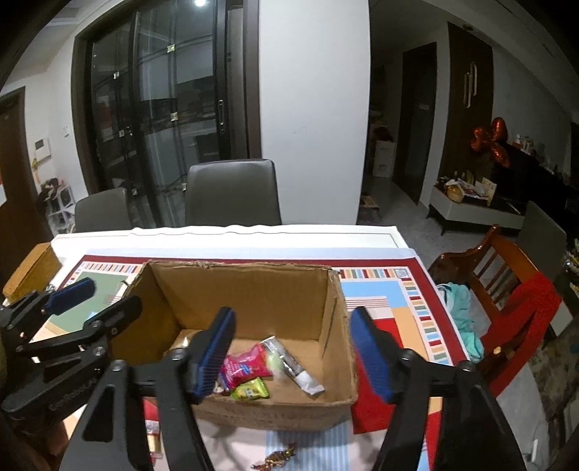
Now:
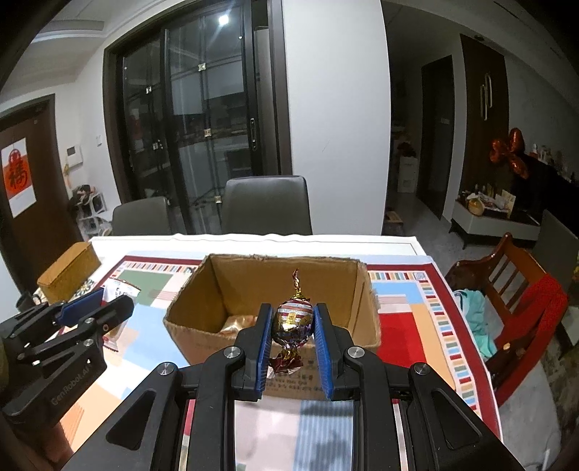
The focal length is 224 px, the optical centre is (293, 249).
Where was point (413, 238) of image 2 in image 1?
[393, 228]
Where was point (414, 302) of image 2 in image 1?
[396, 306]
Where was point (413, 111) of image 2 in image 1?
[391, 96]
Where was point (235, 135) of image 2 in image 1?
[206, 119]
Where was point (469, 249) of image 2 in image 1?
[447, 235]
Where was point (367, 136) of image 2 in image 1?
[343, 118]
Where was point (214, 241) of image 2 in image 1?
[172, 235]
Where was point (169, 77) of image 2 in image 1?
[138, 61]
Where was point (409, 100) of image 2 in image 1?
[388, 85]
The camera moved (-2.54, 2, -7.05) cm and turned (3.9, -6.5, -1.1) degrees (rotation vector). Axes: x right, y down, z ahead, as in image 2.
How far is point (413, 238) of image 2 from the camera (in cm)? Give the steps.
Match in image 1: (393, 228)
Lens distortion: too large to triangulate
Depth ≈ 62.8 cm
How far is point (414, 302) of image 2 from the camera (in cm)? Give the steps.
Match in image 1: (396, 306)
Lens distortion: too large to triangulate
Depth ≈ 40.9 cm
